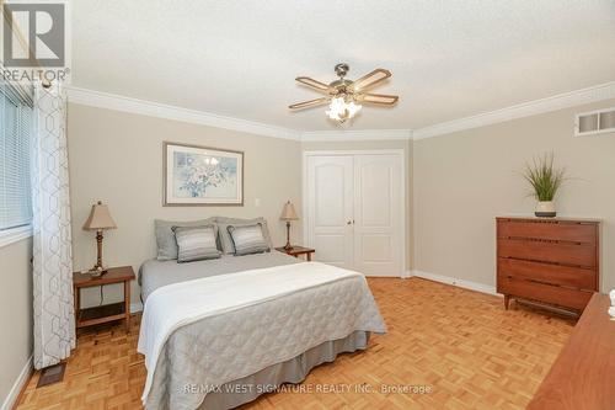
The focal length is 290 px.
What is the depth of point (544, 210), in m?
3.090
